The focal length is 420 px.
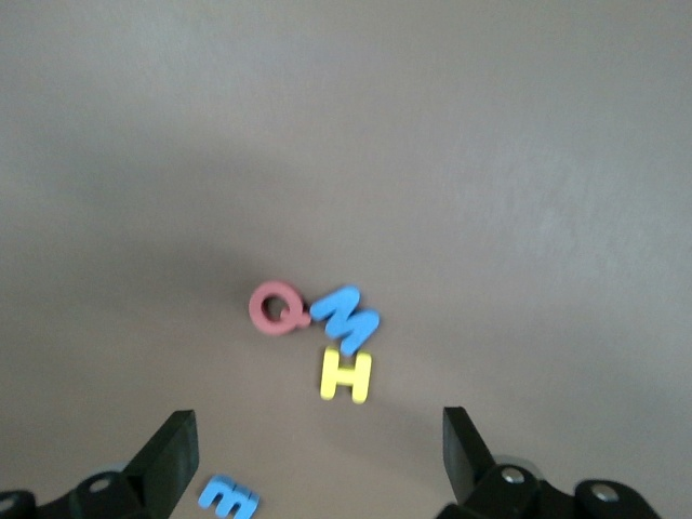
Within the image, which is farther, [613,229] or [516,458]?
[516,458]

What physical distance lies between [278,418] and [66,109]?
0.23m

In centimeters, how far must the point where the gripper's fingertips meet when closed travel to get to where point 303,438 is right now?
13.0

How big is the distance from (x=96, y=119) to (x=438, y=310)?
0.773 feet

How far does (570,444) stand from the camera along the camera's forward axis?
0.27 metres

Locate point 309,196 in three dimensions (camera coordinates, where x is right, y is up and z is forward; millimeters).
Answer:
(-23, 39, 250)

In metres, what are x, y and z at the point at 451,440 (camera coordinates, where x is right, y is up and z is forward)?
(0.033, -0.058, 0.135)

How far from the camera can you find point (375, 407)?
273 mm

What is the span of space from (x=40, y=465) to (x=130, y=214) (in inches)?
7.53

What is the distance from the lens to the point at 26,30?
0.784 ft

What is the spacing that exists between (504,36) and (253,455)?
0.993 ft

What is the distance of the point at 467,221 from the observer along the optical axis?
0.25 metres

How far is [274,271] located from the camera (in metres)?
0.26

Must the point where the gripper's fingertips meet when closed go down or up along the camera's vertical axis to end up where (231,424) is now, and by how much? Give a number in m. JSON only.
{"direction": "down", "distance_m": 0.049}

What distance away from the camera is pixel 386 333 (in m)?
0.26

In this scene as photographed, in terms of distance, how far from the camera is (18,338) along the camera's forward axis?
0.27 meters

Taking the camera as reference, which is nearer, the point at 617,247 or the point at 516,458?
the point at 617,247

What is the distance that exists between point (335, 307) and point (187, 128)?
0.452ft

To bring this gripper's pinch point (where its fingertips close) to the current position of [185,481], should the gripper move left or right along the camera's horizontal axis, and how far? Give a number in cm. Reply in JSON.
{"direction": "left", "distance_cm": 4.4}

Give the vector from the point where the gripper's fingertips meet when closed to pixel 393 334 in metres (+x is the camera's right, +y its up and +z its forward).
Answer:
(0.039, 0.014, 0.100)

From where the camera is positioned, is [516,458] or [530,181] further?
[516,458]

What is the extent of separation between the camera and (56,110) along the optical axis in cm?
24.6

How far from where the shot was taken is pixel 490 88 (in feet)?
0.78

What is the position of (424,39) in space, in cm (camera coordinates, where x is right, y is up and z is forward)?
(4.3, 12.5, 23.3)

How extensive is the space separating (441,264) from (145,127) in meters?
0.20
